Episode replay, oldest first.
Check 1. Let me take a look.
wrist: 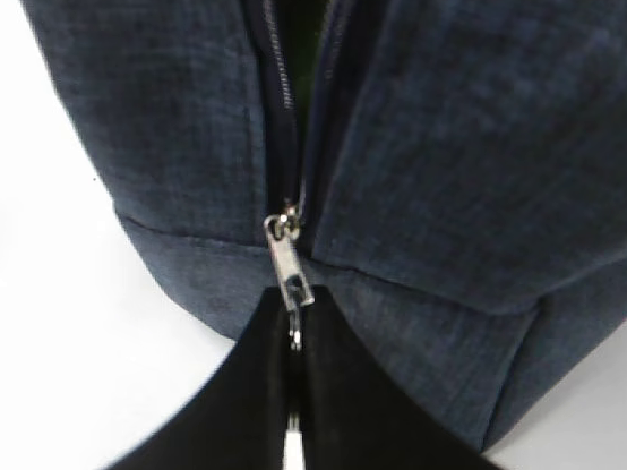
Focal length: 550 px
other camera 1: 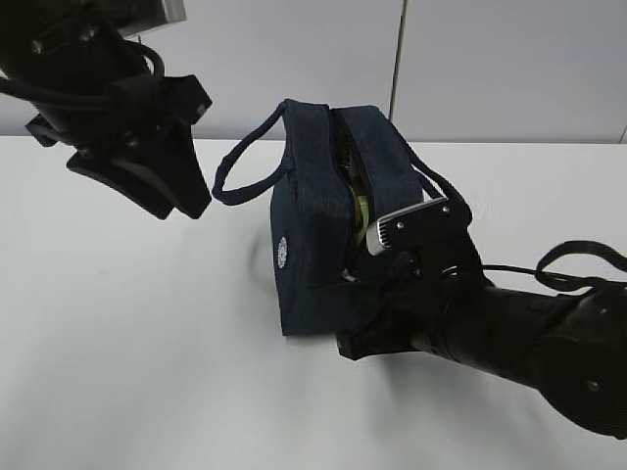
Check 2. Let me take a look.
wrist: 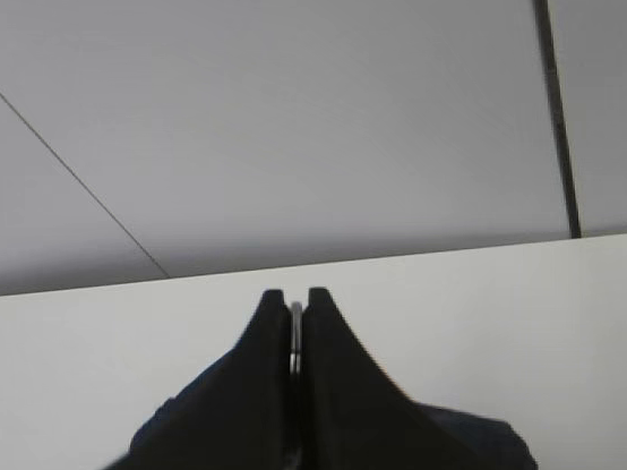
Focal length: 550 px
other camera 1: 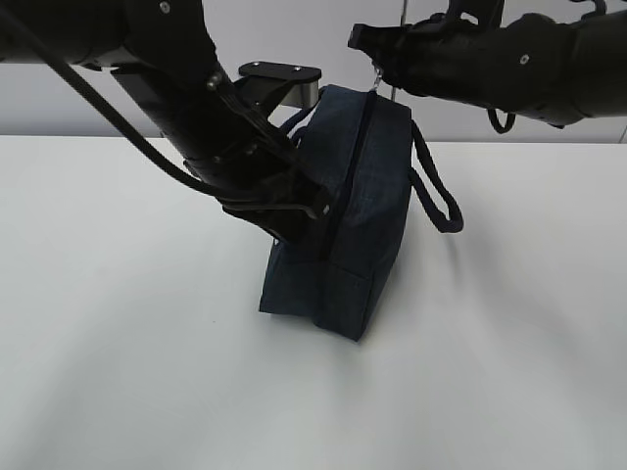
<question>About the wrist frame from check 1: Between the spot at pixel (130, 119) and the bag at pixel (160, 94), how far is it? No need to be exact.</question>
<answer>Best guess: 1 cm.</answer>
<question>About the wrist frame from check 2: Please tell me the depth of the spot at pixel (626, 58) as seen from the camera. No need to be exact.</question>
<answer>The spot at pixel (626, 58) sits about 31 cm away.</answer>
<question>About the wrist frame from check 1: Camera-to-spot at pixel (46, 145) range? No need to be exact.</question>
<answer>27 cm from the camera.</answer>
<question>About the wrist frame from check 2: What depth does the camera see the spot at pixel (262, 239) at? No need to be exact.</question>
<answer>51 cm.</answer>
